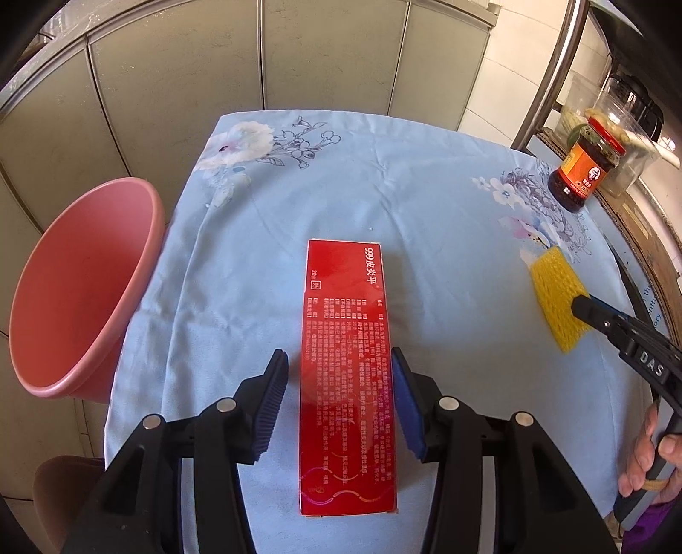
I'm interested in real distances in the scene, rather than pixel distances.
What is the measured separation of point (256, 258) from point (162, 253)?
0.068m

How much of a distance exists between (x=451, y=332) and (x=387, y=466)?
0.296ft

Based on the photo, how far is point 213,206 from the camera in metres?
0.170

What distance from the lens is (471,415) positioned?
6.9cm

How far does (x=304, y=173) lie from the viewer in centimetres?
20.3

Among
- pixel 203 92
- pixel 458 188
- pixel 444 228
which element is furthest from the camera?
pixel 203 92

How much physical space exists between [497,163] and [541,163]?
10.8cm

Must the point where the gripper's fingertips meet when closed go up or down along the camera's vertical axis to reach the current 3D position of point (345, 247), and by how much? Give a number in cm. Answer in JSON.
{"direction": "up", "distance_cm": 5.7}

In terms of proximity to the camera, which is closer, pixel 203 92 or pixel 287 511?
pixel 287 511

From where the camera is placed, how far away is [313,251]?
135 mm

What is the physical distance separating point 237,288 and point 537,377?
0.207 m

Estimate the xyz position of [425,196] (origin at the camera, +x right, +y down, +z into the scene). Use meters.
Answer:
(0.073, -0.080, 0.205)

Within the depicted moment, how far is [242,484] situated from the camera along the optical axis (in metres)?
0.096

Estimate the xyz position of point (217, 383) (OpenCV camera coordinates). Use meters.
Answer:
(-0.063, 0.049, 0.120)

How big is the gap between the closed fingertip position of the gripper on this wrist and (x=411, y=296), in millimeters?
60

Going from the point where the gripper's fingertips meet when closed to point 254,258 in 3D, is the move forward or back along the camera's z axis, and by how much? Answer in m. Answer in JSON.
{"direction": "forward", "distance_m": 0.029}

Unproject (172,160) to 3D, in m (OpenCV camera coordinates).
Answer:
(-0.436, -0.340, 0.525)

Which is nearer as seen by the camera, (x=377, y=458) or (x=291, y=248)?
(x=377, y=458)

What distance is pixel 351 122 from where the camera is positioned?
0.792 ft

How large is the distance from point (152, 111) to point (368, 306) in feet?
2.191

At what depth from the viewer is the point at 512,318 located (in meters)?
0.157

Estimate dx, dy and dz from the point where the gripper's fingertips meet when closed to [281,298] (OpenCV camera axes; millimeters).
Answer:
(-33, -30, 18)

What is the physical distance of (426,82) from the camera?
0.622 metres

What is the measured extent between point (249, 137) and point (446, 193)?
19.4cm

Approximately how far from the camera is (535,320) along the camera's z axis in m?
0.158

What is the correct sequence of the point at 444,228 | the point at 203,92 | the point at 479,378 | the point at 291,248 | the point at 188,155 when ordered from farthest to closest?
the point at 188,155 > the point at 203,92 > the point at 444,228 > the point at 291,248 > the point at 479,378
